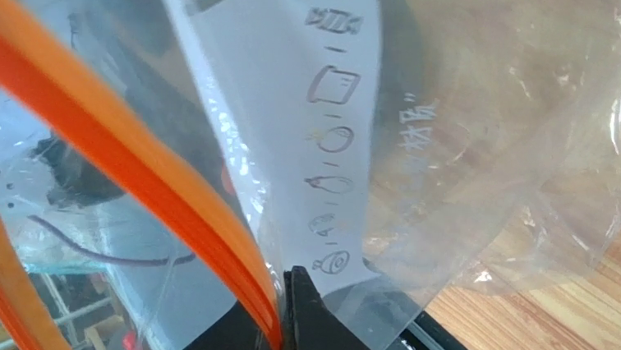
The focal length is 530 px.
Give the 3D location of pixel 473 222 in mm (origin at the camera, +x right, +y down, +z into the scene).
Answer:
(91, 27, 302)

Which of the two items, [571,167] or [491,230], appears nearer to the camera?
[571,167]

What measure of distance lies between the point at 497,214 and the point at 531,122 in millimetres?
53

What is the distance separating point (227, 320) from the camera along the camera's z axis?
0.10 m

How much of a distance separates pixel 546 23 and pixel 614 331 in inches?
6.19

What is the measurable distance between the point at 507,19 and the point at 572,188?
0.09m

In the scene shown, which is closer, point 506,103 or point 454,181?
point 506,103

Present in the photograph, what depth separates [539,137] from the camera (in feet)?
0.89

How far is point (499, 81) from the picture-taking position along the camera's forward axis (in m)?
0.28

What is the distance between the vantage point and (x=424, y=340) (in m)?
0.39

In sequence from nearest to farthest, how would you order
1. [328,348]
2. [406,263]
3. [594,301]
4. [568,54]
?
[328,348]
[568,54]
[594,301]
[406,263]

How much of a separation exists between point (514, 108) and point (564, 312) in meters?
0.11

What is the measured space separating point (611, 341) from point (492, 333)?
7.4cm

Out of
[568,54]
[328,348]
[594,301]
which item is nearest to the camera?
[328,348]

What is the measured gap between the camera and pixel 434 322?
1.235 feet

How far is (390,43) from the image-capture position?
303mm

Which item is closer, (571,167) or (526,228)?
(571,167)

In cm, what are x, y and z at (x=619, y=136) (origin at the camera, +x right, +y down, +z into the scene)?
(13.8, -1.7, 24.5)

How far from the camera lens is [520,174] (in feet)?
0.93

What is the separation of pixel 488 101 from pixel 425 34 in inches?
1.99

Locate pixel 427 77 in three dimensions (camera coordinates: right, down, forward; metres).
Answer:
(0.063, -0.053, 0.298)

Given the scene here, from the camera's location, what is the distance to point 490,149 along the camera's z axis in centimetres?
29.0

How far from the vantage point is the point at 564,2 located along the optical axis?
0.813ft
